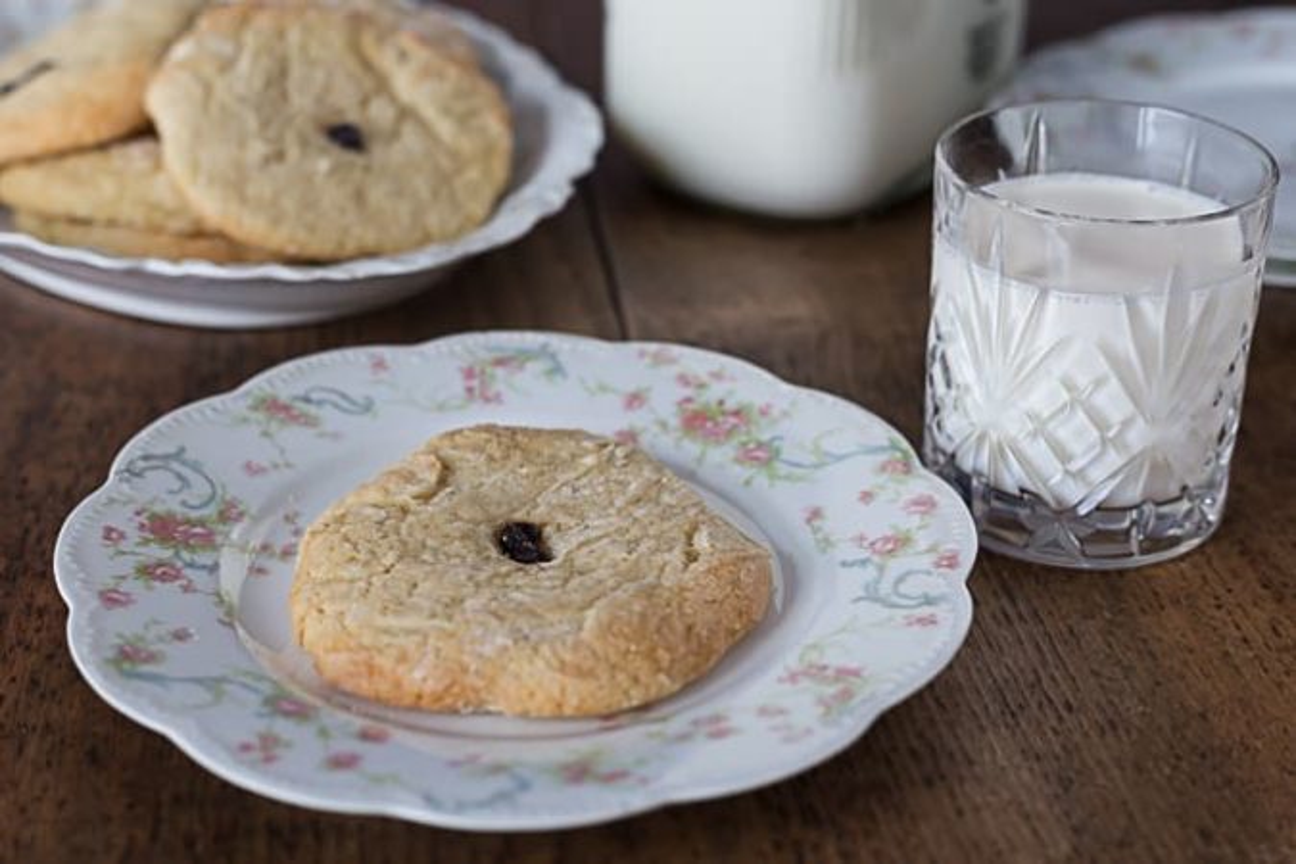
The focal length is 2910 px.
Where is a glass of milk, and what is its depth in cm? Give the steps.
Location: (1093, 323)
Edge pixels: (1078, 565), (1108, 104)
Size in the image = √((1108 - 1078)² + (565 - 104)²) = 462 px
True size ≈ 10.0 cm
Distance from the camera = focal length × true size / size in the image = 2910 × 10.0 / 462 = 63.0 cm
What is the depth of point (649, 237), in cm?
79.4
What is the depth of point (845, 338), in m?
0.73
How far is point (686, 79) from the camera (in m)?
0.78
